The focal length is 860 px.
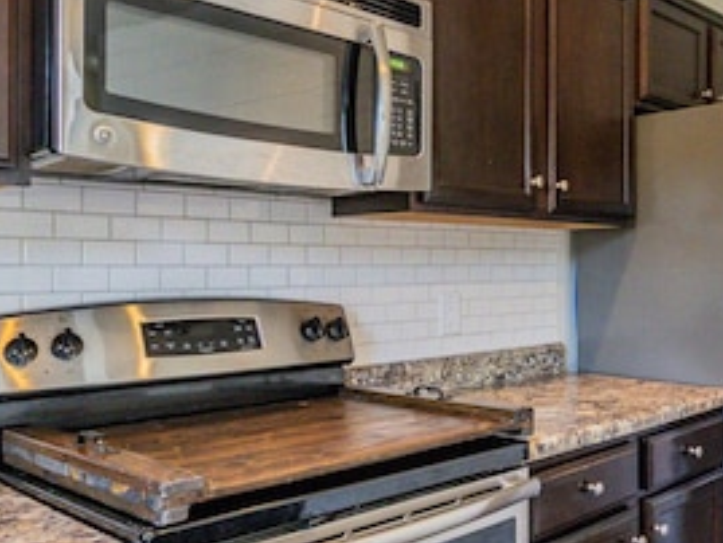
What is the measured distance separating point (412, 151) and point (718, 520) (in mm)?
1398

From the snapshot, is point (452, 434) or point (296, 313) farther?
point (296, 313)

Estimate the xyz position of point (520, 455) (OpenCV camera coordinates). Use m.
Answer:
(0.33, 0.38, 1.78)

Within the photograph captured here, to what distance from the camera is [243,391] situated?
6.57 ft

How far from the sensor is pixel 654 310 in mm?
2557

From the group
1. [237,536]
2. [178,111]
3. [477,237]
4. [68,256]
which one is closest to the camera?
[237,536]

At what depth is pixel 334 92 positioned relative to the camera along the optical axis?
1792 millimetres

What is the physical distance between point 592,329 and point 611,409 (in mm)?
665

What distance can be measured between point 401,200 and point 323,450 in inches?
27.3

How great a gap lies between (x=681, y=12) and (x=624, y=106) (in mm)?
502

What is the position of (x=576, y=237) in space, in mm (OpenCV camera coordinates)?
(733, -113, 2854)

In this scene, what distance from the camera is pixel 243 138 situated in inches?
65.6

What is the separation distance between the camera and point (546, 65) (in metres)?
2.30

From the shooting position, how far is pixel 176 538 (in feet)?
4.22

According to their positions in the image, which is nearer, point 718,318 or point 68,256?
point 68,256

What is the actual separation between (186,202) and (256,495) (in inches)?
33.0

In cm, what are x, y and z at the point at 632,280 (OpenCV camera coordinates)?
(86, 3, 262)

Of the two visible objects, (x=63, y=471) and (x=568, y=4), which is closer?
(x=63, y=471)

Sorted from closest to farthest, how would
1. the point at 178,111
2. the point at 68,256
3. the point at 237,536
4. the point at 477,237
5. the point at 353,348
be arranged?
the point at 237,536
the point at 178,111
the point at 68,256
the point at 353,348
the point at 477,237

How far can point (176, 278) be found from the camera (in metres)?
2.03

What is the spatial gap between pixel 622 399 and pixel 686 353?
0.32 metres

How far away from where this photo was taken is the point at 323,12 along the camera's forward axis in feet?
5.74

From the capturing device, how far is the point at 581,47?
2404 mm
